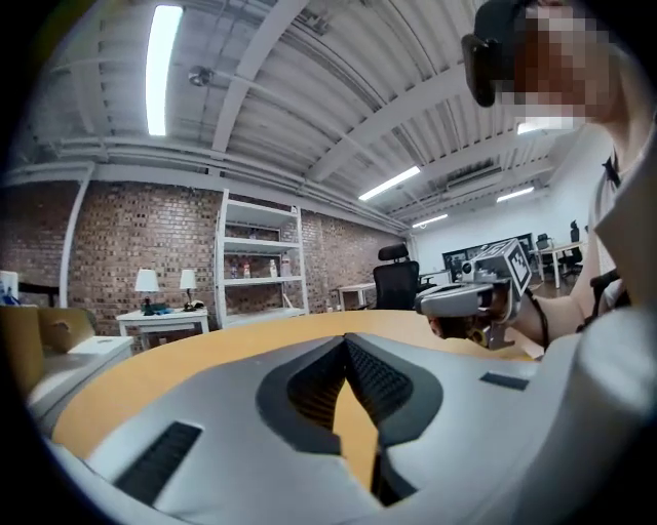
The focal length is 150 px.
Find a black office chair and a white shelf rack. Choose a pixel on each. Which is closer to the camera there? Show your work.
Black office chair: pixel (399, 278), depth ≈ 149.3 cm
White shelf rack: pixel (262, 261), depth ≈ 212.6 cm
Depths: 149.3 < 212.6
Answer: black office chair
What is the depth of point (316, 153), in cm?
218.8
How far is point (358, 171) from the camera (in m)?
2.749
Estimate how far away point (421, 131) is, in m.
1.837
